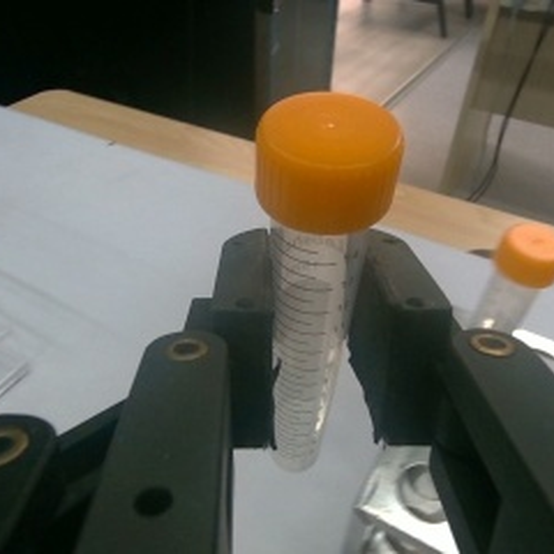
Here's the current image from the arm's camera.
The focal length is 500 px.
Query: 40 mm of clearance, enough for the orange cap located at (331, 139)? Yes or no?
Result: yes
